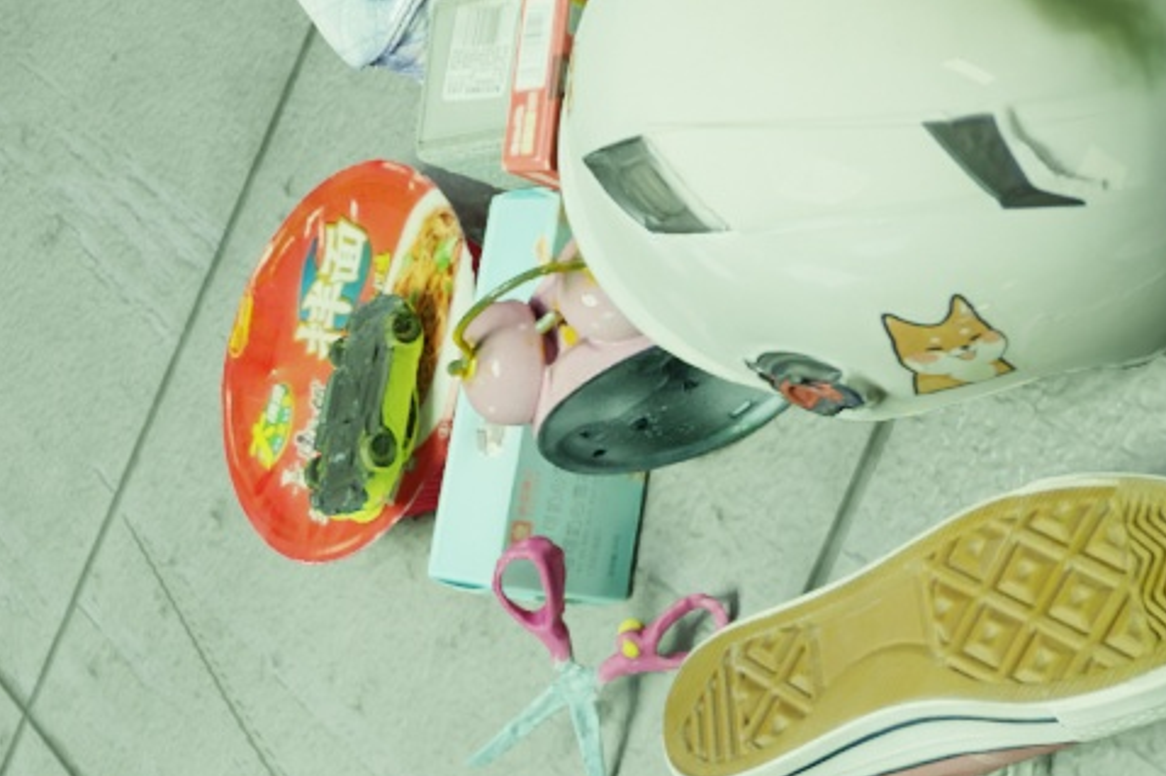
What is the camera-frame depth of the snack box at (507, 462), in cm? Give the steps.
Opposite edges: (542, 189), (478, 592)
Real size across the view ≈ 18.0 cm
Size in pixels = √((542 - 478)² + (592 - 189)²) = 408 px
Focal length ≈ 2230 px
Distance = focal length · real size / size in pixels = 2230 · 18.0 / 408 = 98.4 cm
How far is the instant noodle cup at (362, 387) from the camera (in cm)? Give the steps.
Opposite edges: (375, 160), (311, 563)
Real size across the view ≈ 19.7 cm
Size in pixels = √((375 - 311)² + (563 - 160)²) = 408 px
Distance = focal length · real size / size in pixels = 2230 · 19.7 / 408 = 107.7 cm
